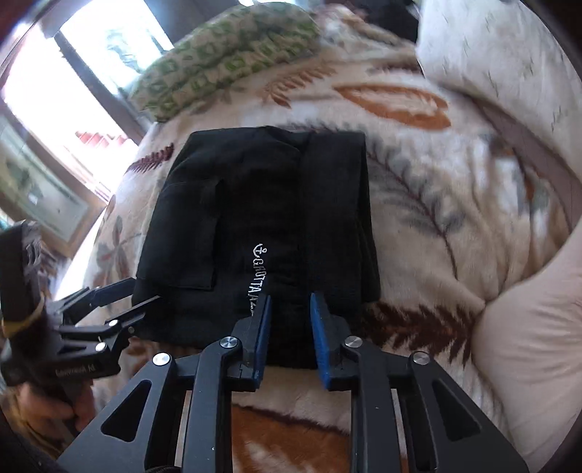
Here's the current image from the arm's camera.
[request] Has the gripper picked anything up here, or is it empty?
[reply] It doesn't seem to be gripping anything; its jaws are open in front of a folded piece of clothing.
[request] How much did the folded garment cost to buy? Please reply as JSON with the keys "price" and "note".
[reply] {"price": null, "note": "The photo can't show what the garment cost."}
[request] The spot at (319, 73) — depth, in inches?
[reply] about 11.8 inches
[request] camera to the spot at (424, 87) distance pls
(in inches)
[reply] about 8.3 inches
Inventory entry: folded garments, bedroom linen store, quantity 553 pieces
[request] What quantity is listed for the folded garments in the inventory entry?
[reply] 553 pieces
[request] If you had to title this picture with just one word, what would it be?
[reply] Laundry
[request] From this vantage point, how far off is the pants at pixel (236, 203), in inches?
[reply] about 6.0 inches
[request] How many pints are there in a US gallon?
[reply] 8 pints
